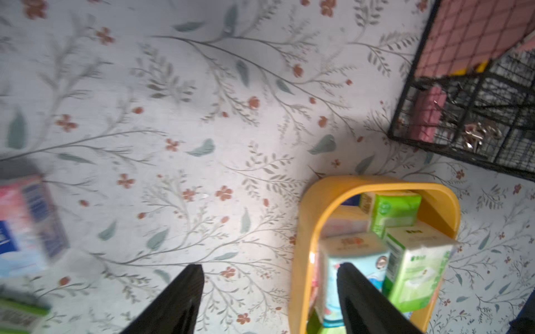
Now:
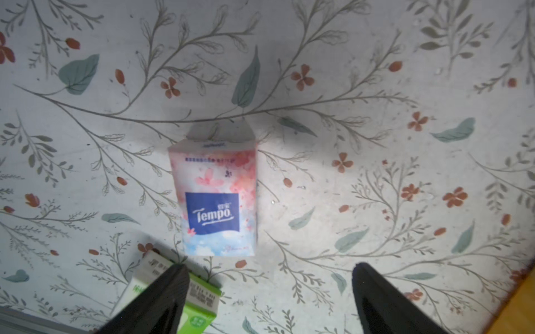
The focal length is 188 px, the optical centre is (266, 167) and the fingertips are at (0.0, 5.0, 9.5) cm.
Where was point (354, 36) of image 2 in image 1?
[98, 93]
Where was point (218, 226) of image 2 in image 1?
out of view
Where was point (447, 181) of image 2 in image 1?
[213, 182]
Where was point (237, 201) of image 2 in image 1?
[6, 226]
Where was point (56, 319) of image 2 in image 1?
out of view
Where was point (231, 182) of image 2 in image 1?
out of view
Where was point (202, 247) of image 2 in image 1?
out of view
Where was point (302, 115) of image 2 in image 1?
[77, 150]
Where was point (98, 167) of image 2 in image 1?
out of view
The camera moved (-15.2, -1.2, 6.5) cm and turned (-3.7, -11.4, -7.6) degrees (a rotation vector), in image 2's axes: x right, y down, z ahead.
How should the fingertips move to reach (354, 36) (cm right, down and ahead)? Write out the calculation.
In image 1: (98, 93)
Lens distortion: small
Without the rotation = (98, 93) rotated by (3.7, 11.4, 7.6) degrees = (162, 72)
Shift in x = 162 - 354 = -192 px
Pixels from centre = 162 - 266 = -104 px
Depth = (focal length · move right - pixels from centre · move ahead) / shift = (188 · (-15.2) - (-104) · 6.5) / (-192) = (-2857.6 - (-676)) / (-192) = -2181.6 / (-192) = 11.4 cm
Right of the camera ≈ 5.3 cm
Down from the camera ≈ -7.5 cm
Offset = (right, down, depth) - fingertips = (5.3, -7.5, 11.4) - (0.0, 5.0, 9.5) = (5.3, -12.5, 1.9) cm
Would closing now pinch that exact spot? no
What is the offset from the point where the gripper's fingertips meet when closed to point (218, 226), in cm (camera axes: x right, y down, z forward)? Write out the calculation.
In image 1: out of view, so can't triangulate
Depth by eye ≈ 12.1 cm
Right of the camera ≈ -3.2 cm
Down from the camera ≈ 3.6 cm
Offset = (right, down, depth) - fingertips = (-3.2, 3.6, 12.1) - (0.0, 5.0, 9.5) = (-3.2, -1.4, 2.6) cm
Would closing now pinch that exact spot? no
